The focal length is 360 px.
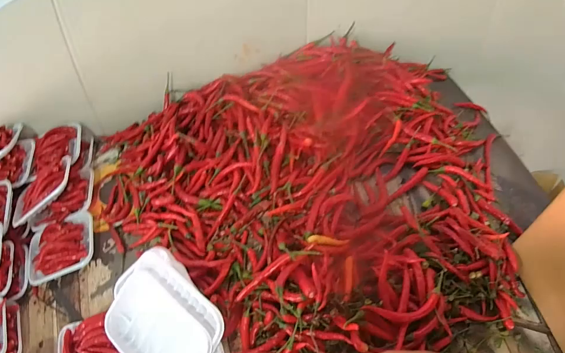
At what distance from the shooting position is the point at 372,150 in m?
0.524

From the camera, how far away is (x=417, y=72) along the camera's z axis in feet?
2.142

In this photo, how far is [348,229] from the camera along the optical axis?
1.500 ft

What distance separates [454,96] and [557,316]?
45.2cm

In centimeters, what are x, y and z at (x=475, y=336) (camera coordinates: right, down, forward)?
(22.7, 18.9, 35.4)

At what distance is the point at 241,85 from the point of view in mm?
605

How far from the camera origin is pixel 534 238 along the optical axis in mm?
353

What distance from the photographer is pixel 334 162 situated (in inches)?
20.05

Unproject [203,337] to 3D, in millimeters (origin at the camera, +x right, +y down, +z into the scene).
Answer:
(-87, 160, 340)

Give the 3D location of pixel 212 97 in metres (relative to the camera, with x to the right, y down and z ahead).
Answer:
(-0.118, -0.133, 0.586)

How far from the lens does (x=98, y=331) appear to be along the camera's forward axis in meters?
0.360

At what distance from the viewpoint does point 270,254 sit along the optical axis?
1.407 ft

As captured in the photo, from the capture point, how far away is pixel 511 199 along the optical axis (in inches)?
18.75
